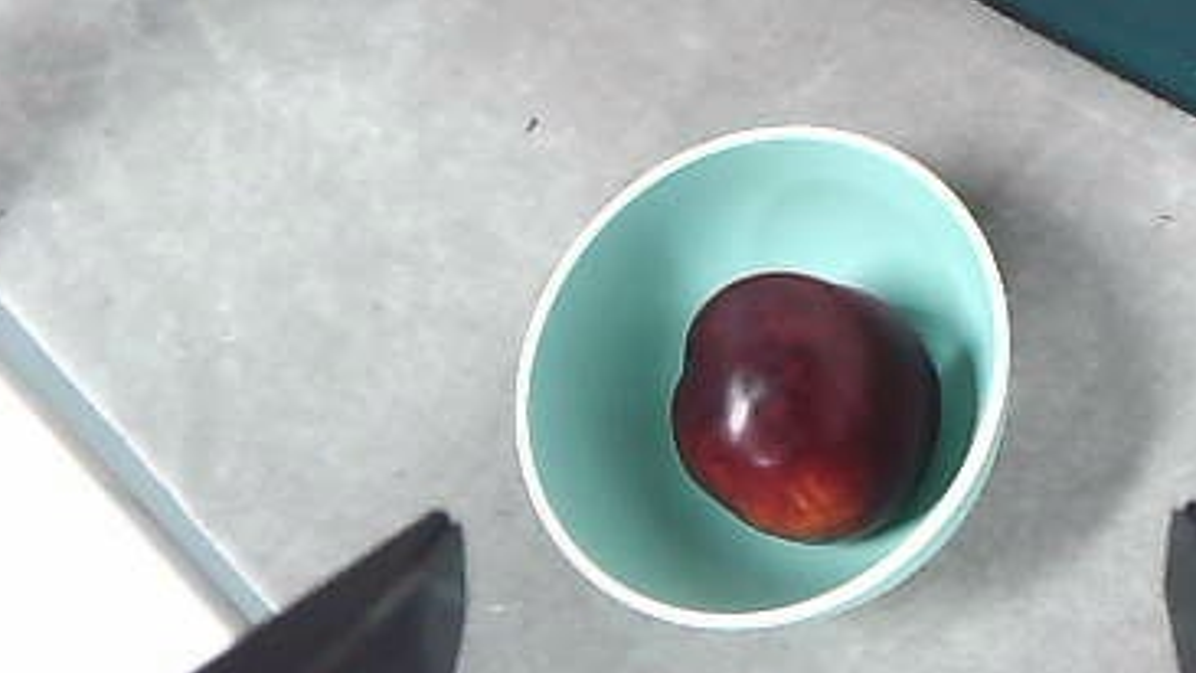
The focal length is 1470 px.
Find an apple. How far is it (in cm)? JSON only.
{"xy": [802, 410], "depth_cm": 32.4}
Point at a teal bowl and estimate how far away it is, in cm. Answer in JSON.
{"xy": [831, 204], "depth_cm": 36.8}
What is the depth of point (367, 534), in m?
0.413
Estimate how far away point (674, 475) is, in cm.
37.3
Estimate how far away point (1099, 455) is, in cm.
35.7
